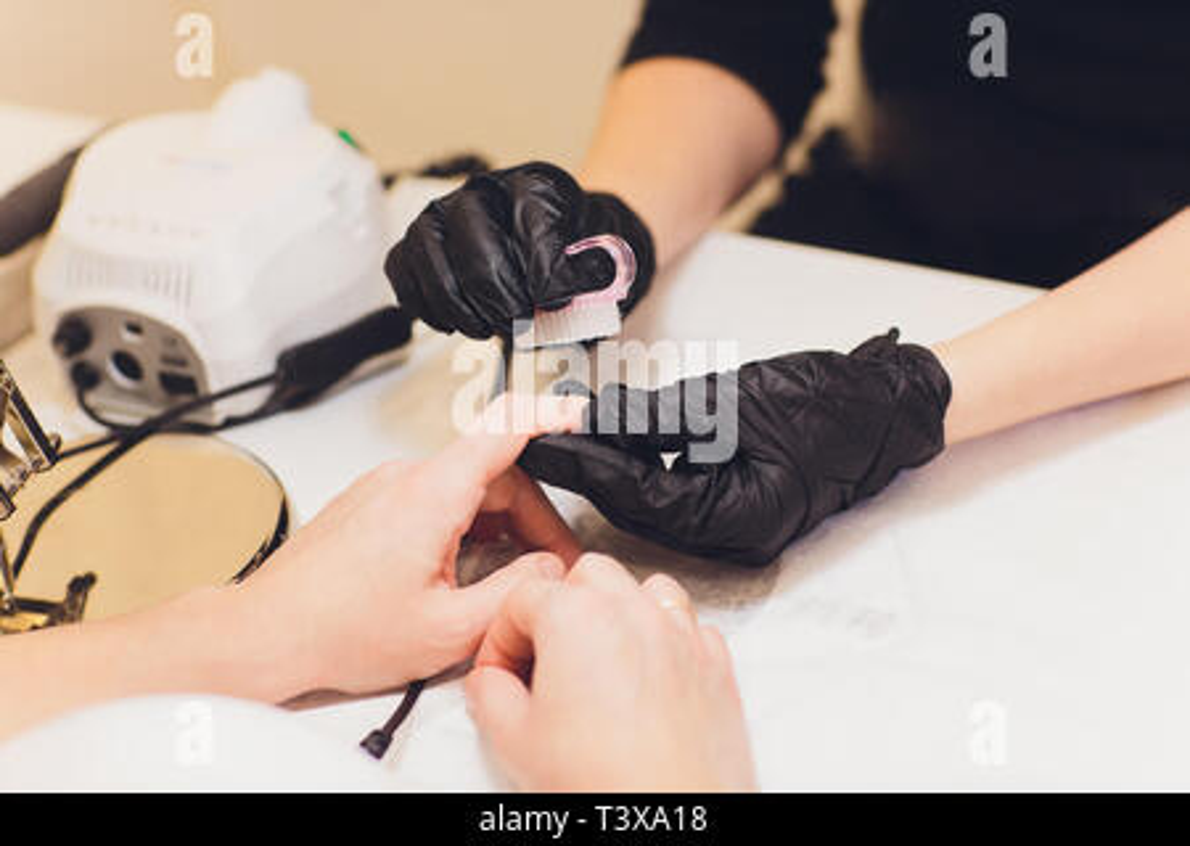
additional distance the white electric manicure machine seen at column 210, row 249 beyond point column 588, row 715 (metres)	0.181
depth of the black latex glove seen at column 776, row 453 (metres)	0.735
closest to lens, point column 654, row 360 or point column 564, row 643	point column 564, row 643
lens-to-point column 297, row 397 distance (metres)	0.876
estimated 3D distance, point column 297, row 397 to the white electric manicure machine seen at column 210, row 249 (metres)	0.095
